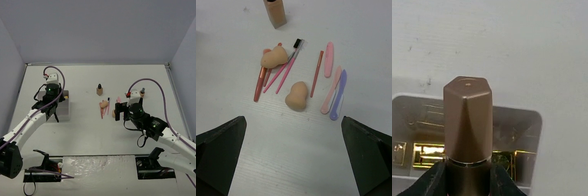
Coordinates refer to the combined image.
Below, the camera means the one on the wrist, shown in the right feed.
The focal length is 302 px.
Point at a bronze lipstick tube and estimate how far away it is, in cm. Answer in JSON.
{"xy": [467, 122], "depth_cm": 11.8}
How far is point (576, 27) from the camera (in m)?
0.34
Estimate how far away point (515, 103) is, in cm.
32.0
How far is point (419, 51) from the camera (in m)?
0.32
